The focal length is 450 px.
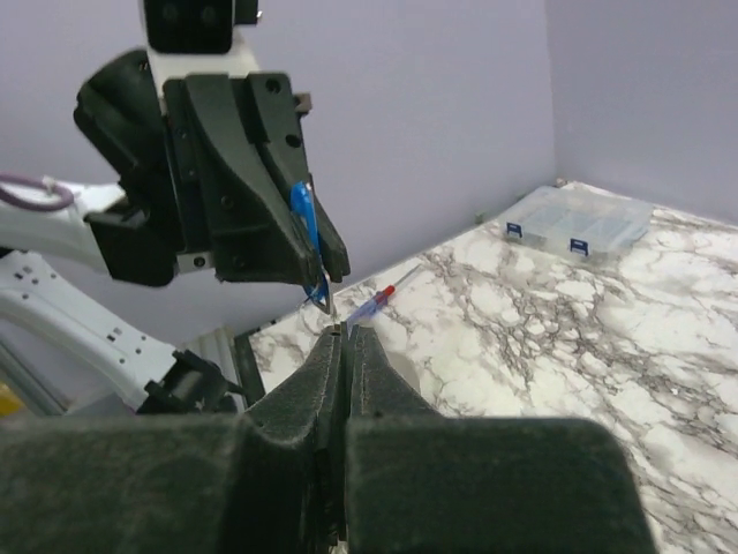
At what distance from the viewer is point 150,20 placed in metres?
0.218

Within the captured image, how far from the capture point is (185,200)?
0.234m

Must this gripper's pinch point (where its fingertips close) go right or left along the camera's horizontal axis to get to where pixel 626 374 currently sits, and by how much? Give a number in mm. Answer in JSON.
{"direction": "right", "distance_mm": 291}

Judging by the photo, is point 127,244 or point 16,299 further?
point 16,299

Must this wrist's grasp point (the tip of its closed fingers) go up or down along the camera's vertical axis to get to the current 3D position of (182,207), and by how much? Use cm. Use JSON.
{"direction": "up", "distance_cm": 5.7}

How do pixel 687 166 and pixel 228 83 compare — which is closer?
pixel 228 83

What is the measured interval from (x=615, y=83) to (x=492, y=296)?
1.379 feet

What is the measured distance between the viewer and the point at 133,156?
0.285m

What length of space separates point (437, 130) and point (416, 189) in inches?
4.37

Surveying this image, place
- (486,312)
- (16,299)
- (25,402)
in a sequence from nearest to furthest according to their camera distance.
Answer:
(16,299) < (486,312) < (25,402)

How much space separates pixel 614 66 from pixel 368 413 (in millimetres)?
852

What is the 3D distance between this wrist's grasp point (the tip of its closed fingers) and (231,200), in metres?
0.117

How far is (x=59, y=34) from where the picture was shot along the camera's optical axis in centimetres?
54.9

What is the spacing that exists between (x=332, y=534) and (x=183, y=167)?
200mm

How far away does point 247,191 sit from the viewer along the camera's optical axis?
0.198 metres

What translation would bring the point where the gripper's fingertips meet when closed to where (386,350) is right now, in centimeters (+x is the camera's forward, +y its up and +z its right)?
(49.8, -8.0, 2.6)

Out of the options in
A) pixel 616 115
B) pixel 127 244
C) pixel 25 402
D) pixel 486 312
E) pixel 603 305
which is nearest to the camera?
pixel 127 244

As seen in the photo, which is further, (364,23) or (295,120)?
(364,23)

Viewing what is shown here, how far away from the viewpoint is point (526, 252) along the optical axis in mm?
750

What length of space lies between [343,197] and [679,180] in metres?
0.553

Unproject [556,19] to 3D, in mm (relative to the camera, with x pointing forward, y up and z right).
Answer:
(788, 460, 324)

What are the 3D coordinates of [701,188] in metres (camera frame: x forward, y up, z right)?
(0.692, 0.142, 0.510)

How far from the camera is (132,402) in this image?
0.472 m

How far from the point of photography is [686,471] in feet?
1.316

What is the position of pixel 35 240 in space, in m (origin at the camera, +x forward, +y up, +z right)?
(0.373, 0.033, -0.282)

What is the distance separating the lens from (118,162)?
29.5 cm

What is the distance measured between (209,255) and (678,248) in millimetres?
676
